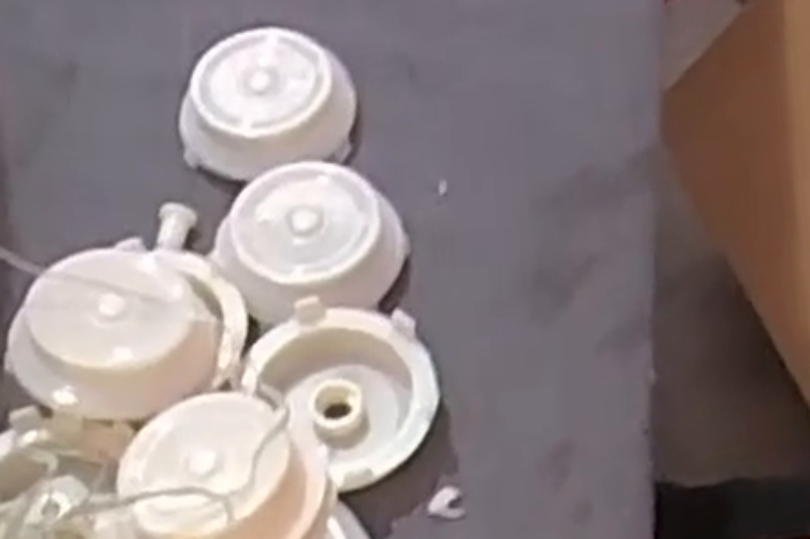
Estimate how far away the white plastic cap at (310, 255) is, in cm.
38.5
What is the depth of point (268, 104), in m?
0.396
